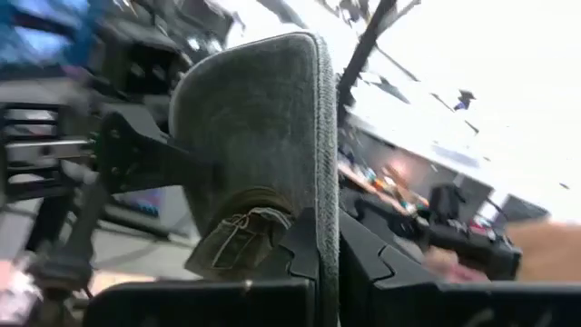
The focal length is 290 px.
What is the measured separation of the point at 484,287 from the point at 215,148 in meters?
0.17

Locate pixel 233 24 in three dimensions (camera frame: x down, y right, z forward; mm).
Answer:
(-2014, -840, 4167)

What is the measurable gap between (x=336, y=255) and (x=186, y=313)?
47 millimetres

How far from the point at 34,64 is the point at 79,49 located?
0.859 feet

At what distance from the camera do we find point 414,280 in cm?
5.7

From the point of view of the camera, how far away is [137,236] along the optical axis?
0.95m

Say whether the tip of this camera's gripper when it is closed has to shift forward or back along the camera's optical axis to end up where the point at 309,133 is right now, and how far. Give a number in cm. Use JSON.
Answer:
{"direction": "forward", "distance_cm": 2.8}

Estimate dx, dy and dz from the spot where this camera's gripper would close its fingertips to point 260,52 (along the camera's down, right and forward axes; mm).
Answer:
(-74, -25, 32)

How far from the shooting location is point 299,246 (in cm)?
7.4

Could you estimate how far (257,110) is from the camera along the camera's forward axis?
16.0cm

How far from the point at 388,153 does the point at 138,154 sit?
4810 mm

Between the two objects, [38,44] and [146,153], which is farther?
[38,44]

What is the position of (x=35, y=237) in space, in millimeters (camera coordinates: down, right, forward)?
(208, -750, 849)

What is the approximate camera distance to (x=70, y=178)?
0.20 m

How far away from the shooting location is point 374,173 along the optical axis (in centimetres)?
477.0

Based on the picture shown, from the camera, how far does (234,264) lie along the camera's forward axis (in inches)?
6.01

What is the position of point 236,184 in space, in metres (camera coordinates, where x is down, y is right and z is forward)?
(0.011, -0.035, 0.182)

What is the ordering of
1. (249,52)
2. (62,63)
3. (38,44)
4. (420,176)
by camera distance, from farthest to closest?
(420,176)
(62,63)
(38,44)
(249,52)

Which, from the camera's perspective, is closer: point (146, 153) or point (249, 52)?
point (249, 52)

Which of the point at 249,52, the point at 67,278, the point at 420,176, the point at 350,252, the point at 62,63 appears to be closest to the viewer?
the point at 350,252

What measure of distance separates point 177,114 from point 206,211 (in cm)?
6.4

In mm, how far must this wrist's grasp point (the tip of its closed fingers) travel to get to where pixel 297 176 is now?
43

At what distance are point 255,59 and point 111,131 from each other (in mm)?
118

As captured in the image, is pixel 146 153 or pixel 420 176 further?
pixel 420 176

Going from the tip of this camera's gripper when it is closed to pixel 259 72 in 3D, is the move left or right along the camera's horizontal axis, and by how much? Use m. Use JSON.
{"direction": "left", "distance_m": 0.027}

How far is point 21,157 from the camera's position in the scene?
176 mm

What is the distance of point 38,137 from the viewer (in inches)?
7.17
